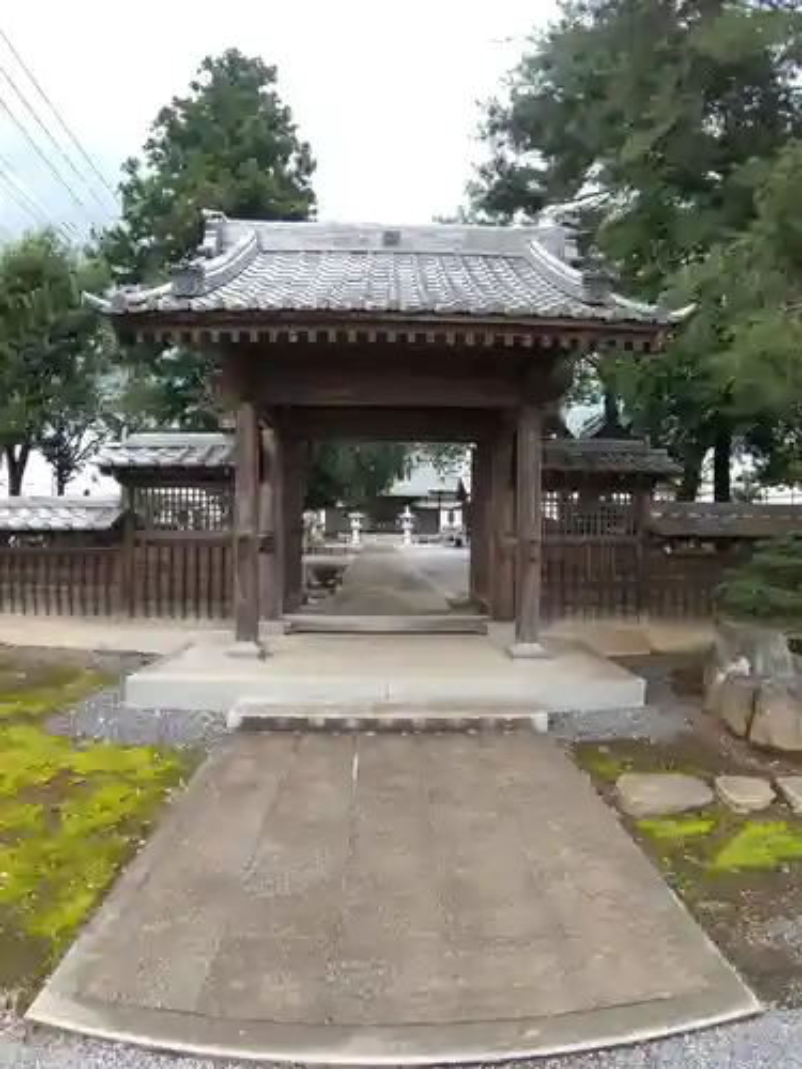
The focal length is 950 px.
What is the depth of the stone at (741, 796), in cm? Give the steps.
Edges: (715, 793), (776, 795)
Actual size: about 35.5 cm
Size in pixels = sqrt((776 - 715)^2 + (795 - 793)^2) = 61 px
Depth = focal length * actual size / size in pixels = 950 * 35.5 / 61 = 552.9 cm
